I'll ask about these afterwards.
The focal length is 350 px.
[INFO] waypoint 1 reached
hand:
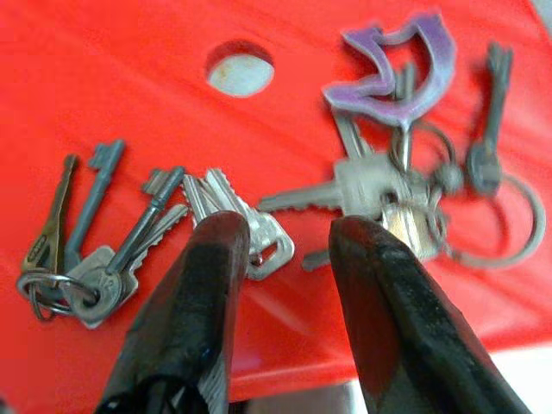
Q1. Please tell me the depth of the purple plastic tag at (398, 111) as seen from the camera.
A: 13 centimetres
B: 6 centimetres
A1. A

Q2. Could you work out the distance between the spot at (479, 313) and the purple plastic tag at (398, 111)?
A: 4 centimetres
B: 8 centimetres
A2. B

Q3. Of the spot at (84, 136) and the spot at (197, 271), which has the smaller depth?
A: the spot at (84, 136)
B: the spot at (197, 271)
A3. B

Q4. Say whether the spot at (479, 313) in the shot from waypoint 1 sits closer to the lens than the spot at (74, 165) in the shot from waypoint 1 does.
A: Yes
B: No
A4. A

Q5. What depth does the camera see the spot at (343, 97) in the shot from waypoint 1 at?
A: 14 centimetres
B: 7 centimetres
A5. A

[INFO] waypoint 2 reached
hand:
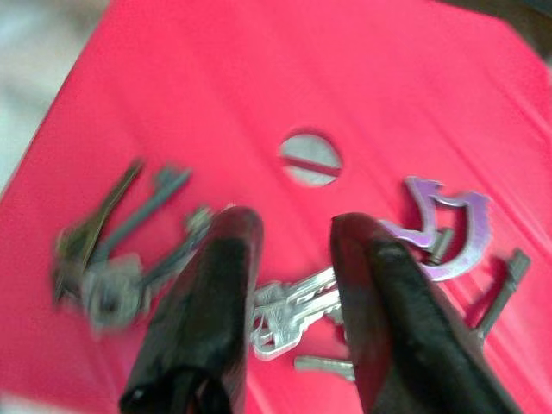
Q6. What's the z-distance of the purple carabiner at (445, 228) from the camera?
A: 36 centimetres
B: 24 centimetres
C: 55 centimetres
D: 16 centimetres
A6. D

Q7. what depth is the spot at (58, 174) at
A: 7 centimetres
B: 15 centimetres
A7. B

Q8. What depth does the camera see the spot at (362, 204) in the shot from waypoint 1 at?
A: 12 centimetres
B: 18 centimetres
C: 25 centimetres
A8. A

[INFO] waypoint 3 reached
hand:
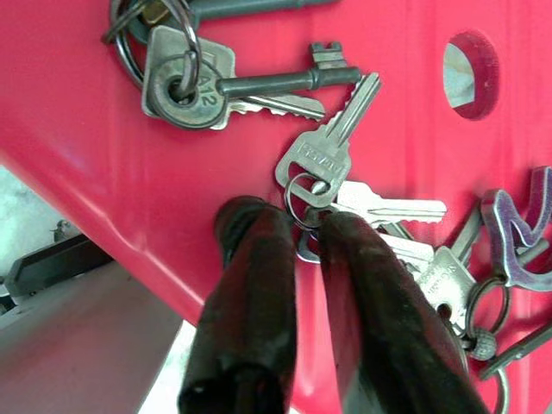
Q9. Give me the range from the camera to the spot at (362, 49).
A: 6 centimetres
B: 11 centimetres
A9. B

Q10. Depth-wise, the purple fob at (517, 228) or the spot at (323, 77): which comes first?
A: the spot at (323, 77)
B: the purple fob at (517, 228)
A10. A

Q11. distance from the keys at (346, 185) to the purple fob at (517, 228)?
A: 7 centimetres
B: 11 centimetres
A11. A

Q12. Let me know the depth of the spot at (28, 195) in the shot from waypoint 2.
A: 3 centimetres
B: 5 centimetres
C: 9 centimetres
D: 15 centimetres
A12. D

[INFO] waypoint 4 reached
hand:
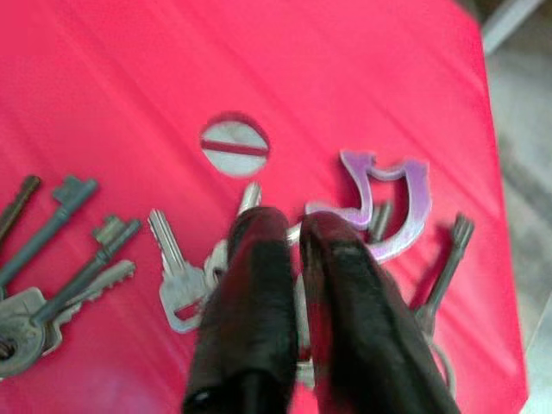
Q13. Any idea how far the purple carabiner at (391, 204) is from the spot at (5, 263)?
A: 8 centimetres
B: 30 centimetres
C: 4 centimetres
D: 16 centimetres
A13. D

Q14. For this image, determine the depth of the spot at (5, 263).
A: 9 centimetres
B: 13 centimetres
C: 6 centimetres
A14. B

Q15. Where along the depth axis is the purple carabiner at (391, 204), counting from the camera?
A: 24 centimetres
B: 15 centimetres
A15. B

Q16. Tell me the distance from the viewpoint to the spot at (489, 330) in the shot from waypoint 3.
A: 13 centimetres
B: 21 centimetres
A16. A

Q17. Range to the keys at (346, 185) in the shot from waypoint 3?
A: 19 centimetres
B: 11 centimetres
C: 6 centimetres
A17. B

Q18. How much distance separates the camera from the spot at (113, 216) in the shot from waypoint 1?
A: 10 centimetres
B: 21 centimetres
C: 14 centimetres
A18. C

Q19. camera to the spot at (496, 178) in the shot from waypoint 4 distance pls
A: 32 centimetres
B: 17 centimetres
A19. B

